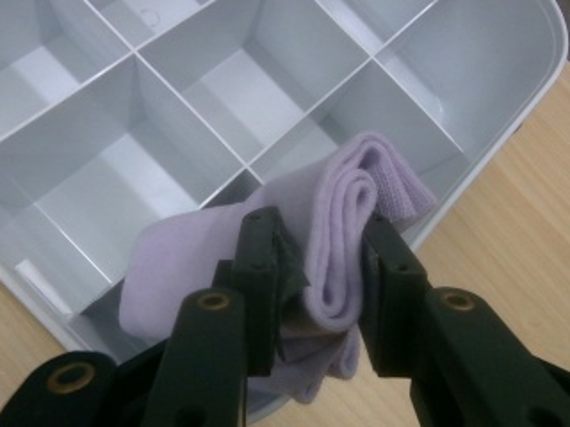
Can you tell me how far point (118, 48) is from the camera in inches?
6.10

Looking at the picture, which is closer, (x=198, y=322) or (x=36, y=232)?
(x=198, y=322)

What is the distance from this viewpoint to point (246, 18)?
7.67 inches

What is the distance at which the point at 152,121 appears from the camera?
191mm

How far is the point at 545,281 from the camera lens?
0.791 ft

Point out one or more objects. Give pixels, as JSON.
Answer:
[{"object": "folded lilac cloth", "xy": [344, 241]}]

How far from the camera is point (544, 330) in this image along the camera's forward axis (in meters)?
0.234

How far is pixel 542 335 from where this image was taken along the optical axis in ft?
0.764

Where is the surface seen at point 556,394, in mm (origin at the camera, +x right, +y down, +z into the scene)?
(34, 23, 49)

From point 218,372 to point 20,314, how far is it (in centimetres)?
16.0

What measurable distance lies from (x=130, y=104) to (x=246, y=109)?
61 millimetres

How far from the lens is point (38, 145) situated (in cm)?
14.9

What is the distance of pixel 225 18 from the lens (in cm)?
18.1

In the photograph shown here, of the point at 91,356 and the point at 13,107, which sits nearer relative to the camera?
the point at 91,356

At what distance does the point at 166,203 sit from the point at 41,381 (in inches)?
5.61

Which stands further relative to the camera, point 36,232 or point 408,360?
point 36,232

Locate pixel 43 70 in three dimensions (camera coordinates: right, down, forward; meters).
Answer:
(-0.120, -0.071, 0.188)

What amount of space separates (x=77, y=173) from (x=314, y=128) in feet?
0.406
